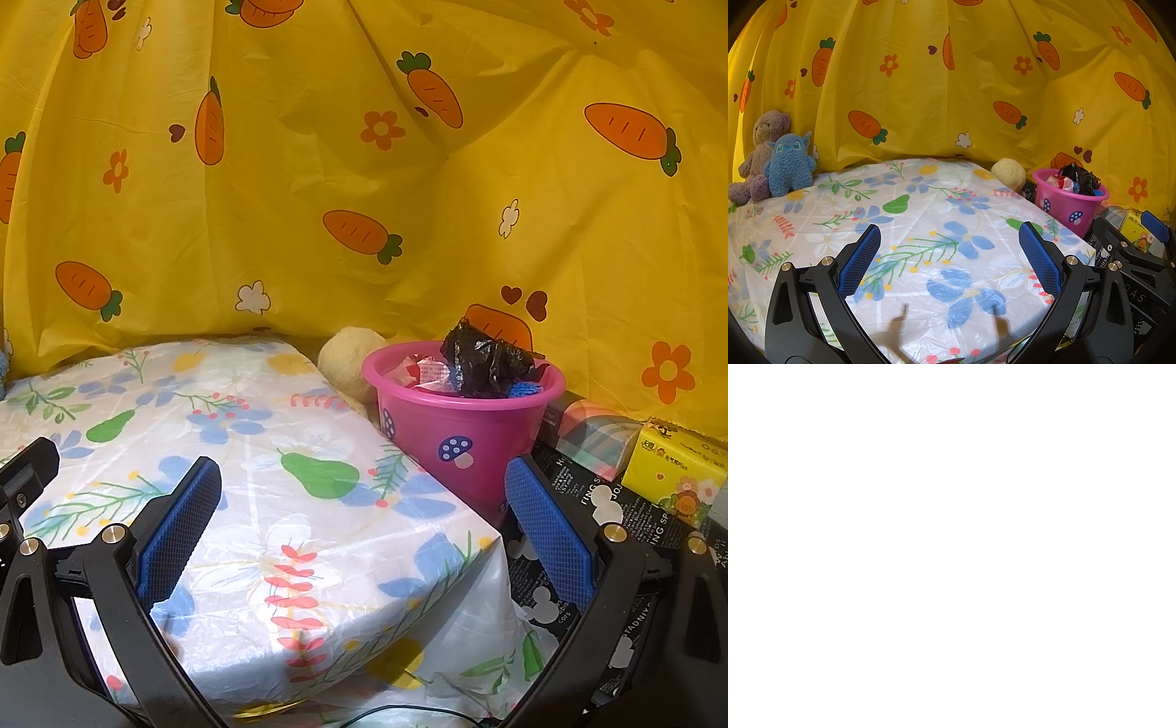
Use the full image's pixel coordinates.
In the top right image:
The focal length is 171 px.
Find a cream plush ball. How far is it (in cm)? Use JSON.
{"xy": [1008, 173], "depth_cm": 58.2}
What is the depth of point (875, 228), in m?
0.100
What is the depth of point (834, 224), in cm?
28.6
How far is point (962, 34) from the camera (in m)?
0.458
